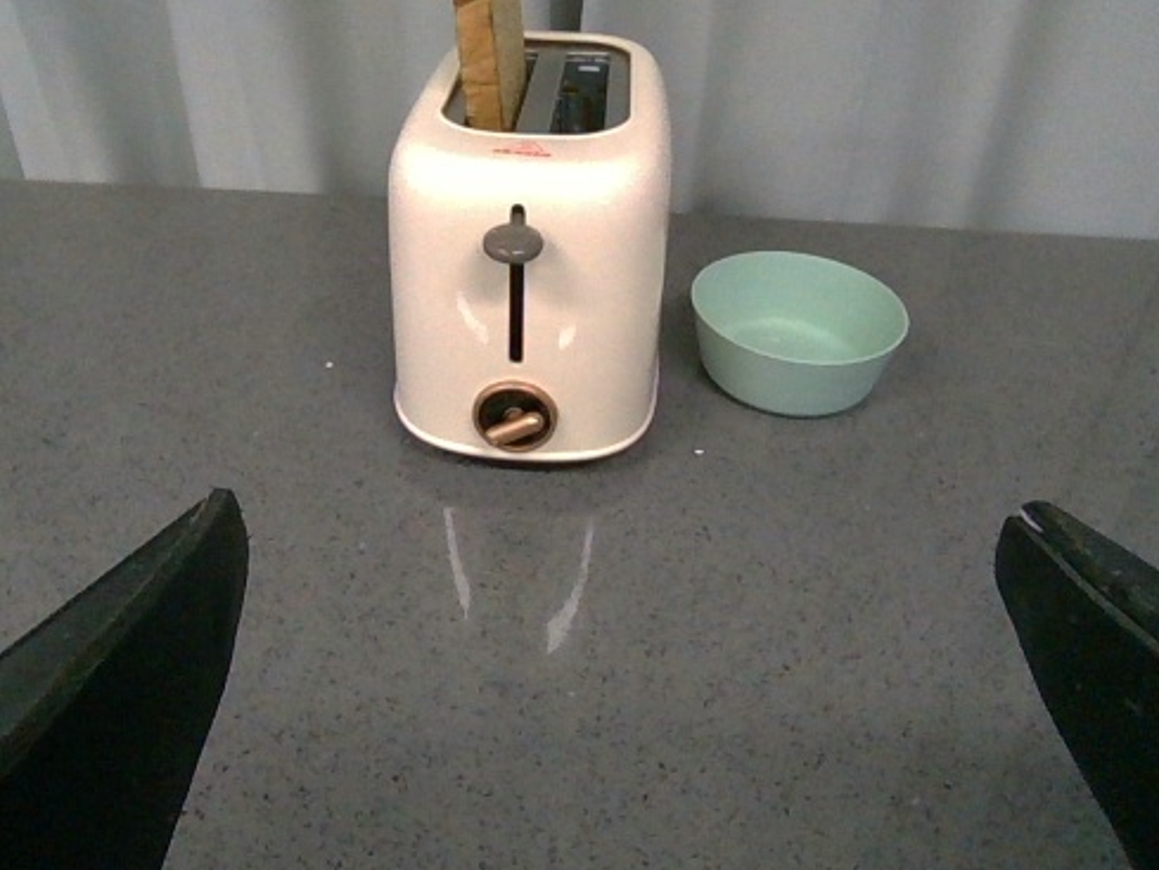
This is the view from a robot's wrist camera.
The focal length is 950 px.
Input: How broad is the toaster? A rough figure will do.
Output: 12 cm wide.
